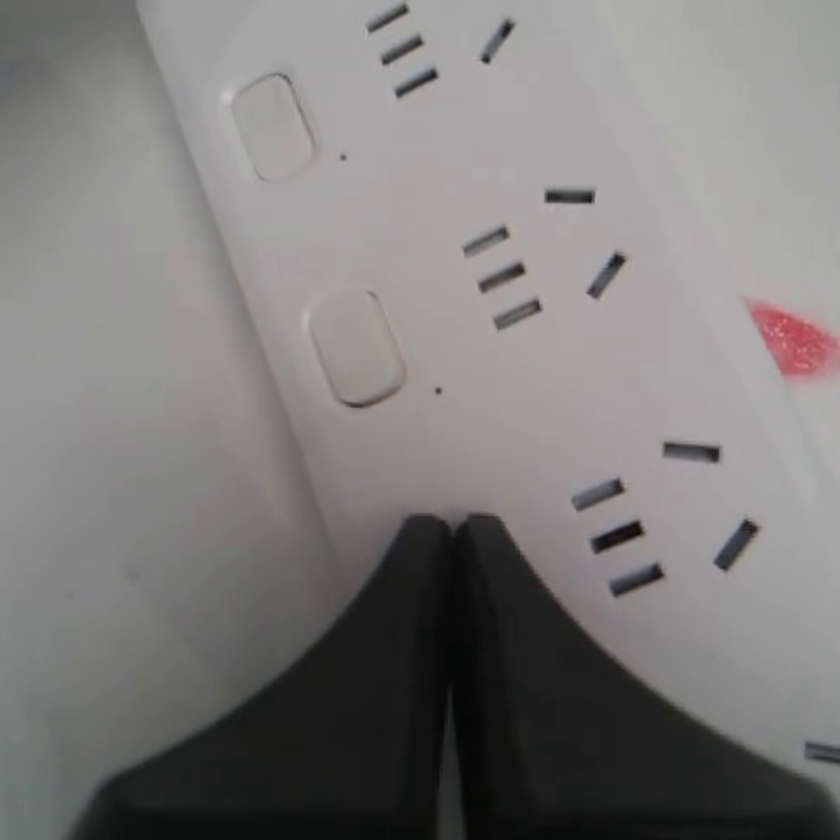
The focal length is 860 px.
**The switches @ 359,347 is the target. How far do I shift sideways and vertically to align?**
Go 14 mm left and 33 mm up.

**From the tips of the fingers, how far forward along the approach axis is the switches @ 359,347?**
Still 26 mm.

